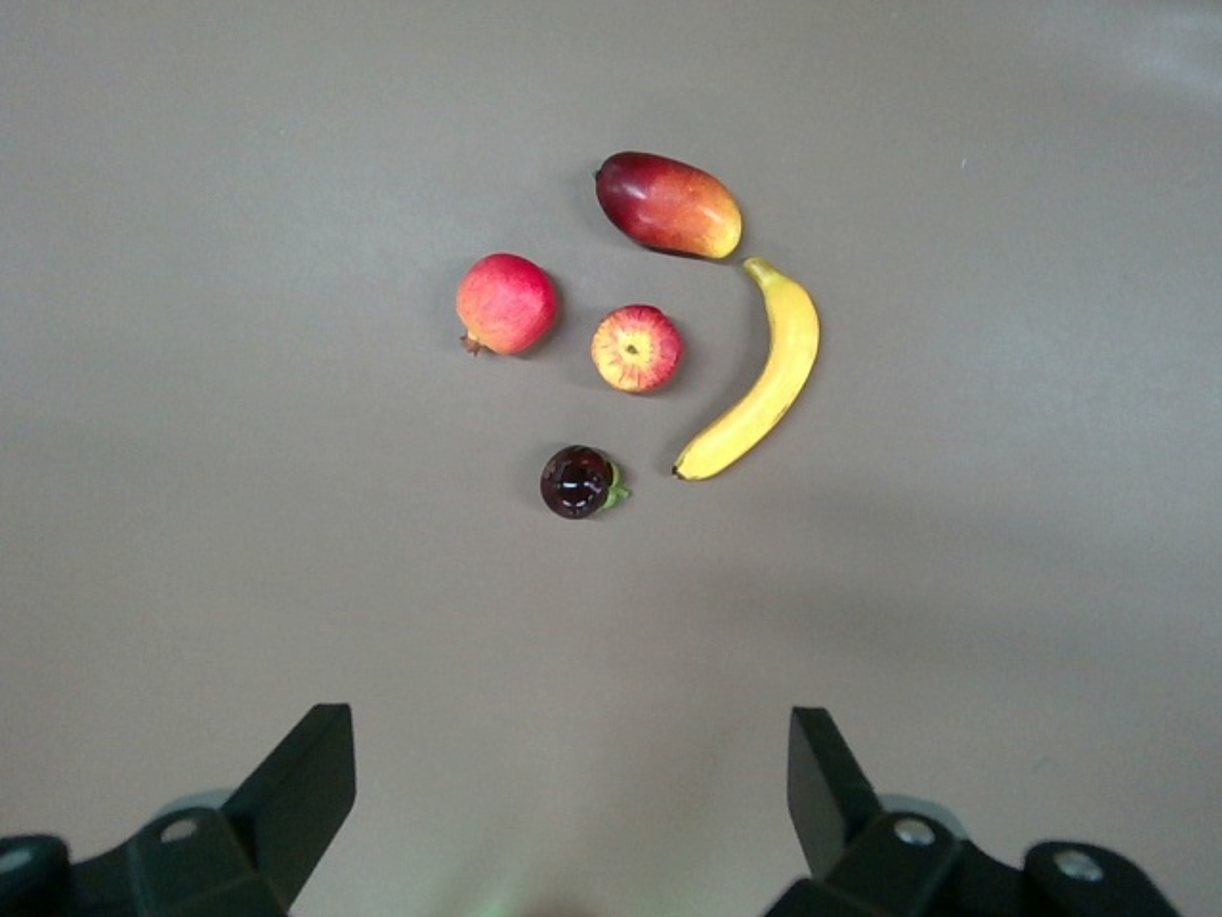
(1) Grasp planning: width of the apple at pixel <636, 348>?
A. 3.8 centimetres B. 6.8 centimetres C. 2.2 centimetres
Solution: B
(2) I'd like the distance from the camera to the banana at pixel <762, 379>.
A. 88.4 centimetres B. 60.0 centimetres
Solution: B
